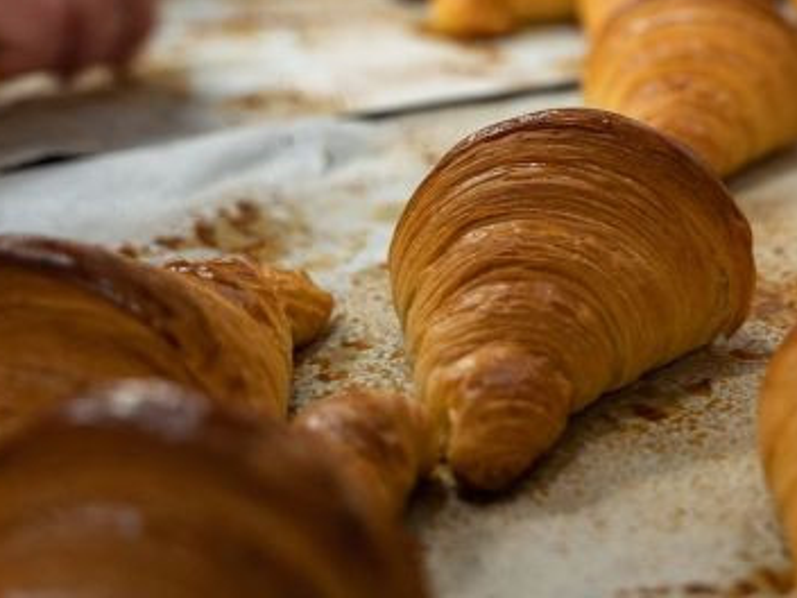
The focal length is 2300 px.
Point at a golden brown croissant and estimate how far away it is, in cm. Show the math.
Location: (558, 277)
Endpoints: (422, 399), (693, 159)
Size in the image = √((693 - 422)² + (399 - 159)²) = 362 px
Real size ≈ 8.5 cm
Depth = focal length · real size / size in the image = 2300 · 8.5 / 362 = 54.0 cm
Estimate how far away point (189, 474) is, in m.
0.407
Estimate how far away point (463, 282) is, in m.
0.532
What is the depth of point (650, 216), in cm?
54.9
